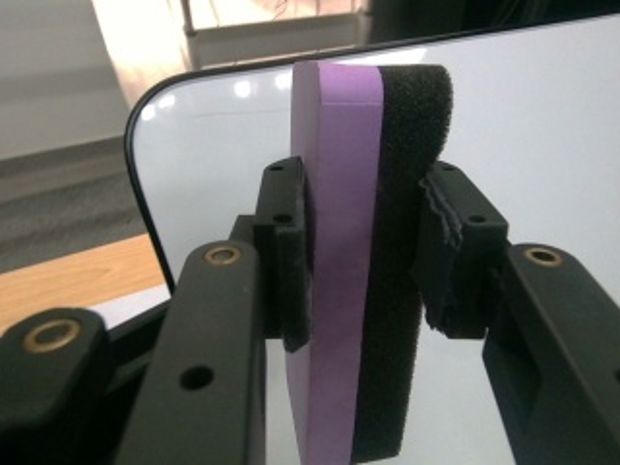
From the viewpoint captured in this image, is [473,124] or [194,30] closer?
[473,124]

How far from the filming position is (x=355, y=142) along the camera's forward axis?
0.315ft

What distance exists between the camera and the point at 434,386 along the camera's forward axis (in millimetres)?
230

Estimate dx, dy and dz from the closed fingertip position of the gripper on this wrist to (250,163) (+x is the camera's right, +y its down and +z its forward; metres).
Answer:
(-0.037, -0.027, 0.087)

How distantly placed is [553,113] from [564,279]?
0.23 metres

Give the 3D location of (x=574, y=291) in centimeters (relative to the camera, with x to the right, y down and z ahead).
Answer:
(4.4, 1.0, 6.7)

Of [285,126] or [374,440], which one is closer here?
[374,440]

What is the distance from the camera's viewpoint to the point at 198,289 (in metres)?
0.07

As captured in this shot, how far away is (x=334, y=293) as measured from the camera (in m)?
0.11

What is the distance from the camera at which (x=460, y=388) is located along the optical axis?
235 mm

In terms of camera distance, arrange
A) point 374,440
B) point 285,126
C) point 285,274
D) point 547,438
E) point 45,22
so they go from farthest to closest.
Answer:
point 45,22 → point 285,126 → point 374,440 → point 285,274 → point 547,438

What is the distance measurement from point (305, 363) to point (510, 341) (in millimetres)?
60

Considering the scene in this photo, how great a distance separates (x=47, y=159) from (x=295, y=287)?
6.318 feet

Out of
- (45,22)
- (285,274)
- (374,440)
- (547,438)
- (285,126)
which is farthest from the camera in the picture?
(45,22)

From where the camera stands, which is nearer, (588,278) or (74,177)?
(588,278)

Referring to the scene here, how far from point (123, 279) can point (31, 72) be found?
4.388 ft

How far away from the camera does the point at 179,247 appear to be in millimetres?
186

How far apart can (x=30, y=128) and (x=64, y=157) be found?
0.19 meters

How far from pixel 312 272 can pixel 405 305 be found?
0.087 feet

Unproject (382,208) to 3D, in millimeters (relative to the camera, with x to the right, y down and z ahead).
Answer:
(18, -6, 101)

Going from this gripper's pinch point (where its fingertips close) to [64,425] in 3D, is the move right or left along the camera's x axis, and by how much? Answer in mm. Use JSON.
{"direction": "left", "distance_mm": 41}

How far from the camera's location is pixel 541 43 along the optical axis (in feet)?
0.81

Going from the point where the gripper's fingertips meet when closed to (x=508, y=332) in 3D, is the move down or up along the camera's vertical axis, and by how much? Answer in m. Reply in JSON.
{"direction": "down", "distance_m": 0.023}

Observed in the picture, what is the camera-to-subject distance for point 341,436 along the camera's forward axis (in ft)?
0.41

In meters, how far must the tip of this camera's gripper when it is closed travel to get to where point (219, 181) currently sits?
0.10

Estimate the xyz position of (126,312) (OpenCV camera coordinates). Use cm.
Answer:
(-16.6, 7.3, 39.1)

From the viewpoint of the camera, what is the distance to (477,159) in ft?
0.78
